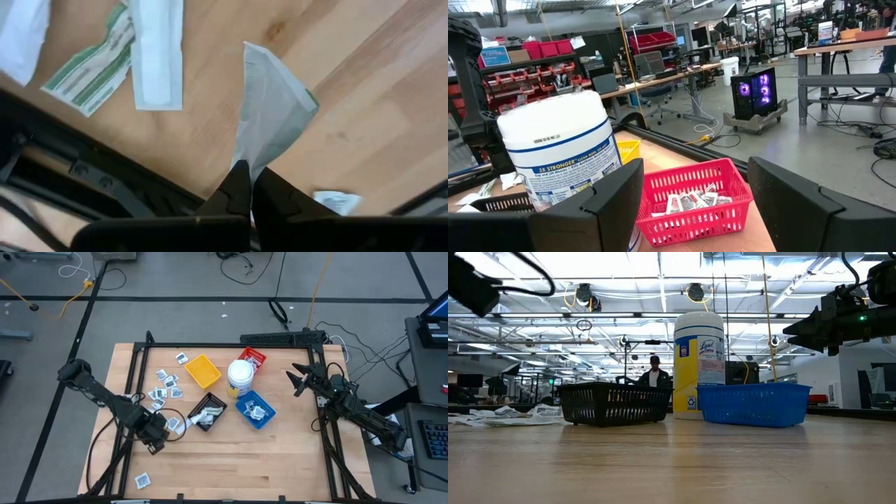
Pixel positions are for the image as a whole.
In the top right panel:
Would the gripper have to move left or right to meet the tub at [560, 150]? Left.
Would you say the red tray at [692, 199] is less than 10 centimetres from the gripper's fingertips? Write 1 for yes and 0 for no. 0
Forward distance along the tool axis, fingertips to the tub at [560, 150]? 7.1 centimetres.
